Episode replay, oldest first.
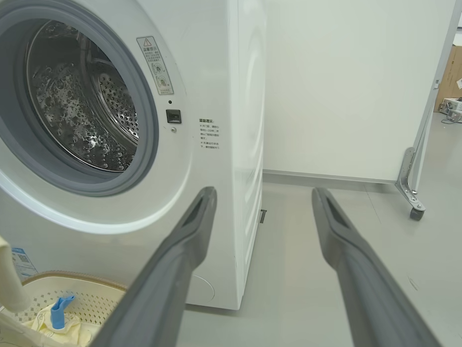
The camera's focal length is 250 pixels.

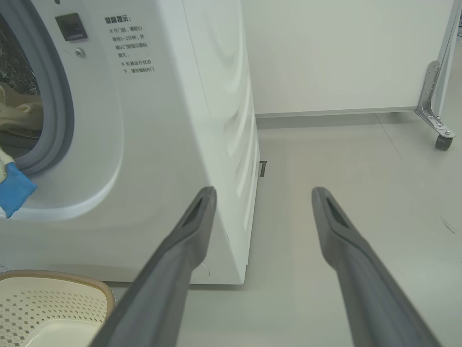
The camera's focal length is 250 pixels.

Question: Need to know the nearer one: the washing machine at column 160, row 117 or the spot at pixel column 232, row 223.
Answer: The washing machine at column 160, row 117.

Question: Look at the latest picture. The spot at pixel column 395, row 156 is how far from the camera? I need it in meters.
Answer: About 0.621 metres.

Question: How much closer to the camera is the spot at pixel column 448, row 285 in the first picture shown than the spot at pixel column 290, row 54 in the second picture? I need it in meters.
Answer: 0.179 metres.

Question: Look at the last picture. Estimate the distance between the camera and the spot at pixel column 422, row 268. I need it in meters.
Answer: About 0.364 metres.

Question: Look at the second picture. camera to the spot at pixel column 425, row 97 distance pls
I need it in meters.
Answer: About 0.668 metres.

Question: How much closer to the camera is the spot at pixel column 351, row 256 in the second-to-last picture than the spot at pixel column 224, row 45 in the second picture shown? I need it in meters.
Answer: 0.277 metres.

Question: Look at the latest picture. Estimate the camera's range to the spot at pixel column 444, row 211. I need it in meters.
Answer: About 0.450 metres.

